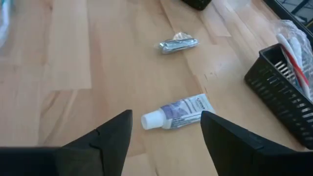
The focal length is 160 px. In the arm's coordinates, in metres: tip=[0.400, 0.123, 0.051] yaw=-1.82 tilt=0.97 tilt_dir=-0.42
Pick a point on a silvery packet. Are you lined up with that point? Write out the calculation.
Silvery packet: at (178, 44)
Spot straight below the gripper: (149, 141)
Offset right in the image ≈ 0.039 m
Offset up in the image ≈ 0.145 m
Image right, in the arm's axes = (cos(yaw), sin(yaw)) = (cos(-1.82), sin(-1.82)) = (-0.247, -0.969)
Image up, in the arm's axes = (-sin(yaw), cos(yaw)) = (0.969, -0.247)
Move = offset right * image right + offset up * image up = 0.039 * (-0.247, -0.969) + 0.145 * (0.969, -0.247) = (0.131, -0.074) m
New position = tip + move = (0.400, 0.123) + (0.131, -0.074) = (0.531, 0.049) m
Distance to move = sqrt(0.131^2 + (-0.074)^2) = 0.150 m
Lined up (within 0.02 m)? 0.150 >= 0.02, so no
